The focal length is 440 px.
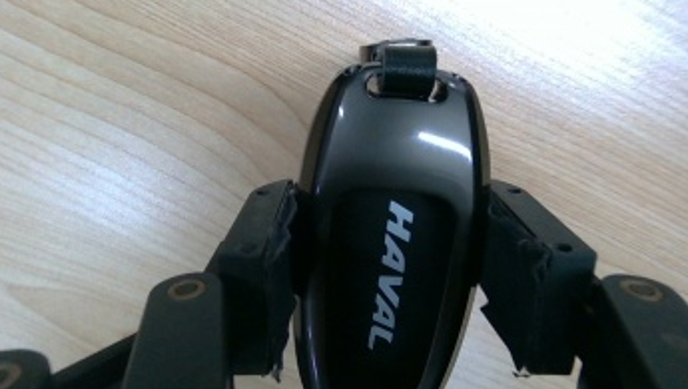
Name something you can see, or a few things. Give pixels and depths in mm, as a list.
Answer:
- key fob [393,248]: 87 mm

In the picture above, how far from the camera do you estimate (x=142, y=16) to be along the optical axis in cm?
16.0

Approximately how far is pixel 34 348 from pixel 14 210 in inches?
2.74

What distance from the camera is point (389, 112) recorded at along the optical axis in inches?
3.36

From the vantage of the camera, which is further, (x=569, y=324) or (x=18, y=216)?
(x=18, y=216)

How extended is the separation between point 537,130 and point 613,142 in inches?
1.10

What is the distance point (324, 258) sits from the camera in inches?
3.52

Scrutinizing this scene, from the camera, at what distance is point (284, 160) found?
0.560ft

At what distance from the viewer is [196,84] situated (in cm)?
16.5

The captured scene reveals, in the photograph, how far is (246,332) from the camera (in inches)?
2.99

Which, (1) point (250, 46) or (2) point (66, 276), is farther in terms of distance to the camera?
(2) point (66, 276)

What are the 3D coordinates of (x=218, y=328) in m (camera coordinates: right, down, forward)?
(-0.017, 0.019, 0.061)

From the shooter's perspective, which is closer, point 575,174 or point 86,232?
point 575,174

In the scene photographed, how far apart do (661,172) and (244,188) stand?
15.9cm

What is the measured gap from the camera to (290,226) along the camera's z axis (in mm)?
88

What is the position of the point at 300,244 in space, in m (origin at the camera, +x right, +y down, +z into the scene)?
(-0.009, 0.011, 0.092)

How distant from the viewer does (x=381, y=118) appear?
85mm

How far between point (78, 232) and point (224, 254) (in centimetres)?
14.9
